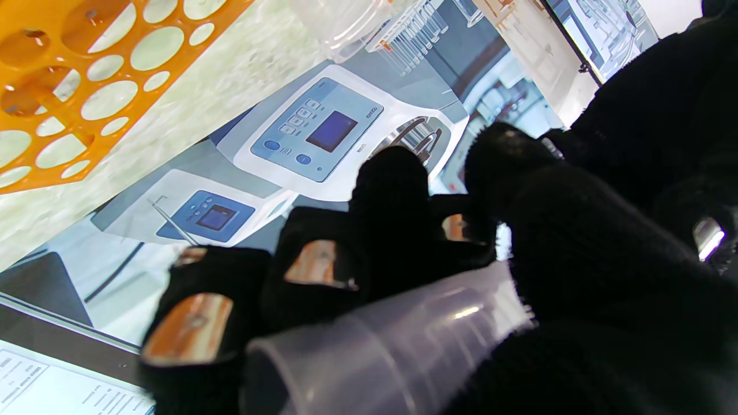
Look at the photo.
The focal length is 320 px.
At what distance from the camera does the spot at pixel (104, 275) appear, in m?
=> 0.470 m.
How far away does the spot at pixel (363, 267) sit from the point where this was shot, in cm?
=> 7.6 cm.
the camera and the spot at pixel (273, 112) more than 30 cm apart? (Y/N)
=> Y.
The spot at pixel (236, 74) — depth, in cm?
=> 36.9 cm.
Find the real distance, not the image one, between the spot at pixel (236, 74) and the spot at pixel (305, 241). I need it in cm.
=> 36.4 cm.
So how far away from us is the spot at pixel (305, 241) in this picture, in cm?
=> 7.6 cm.
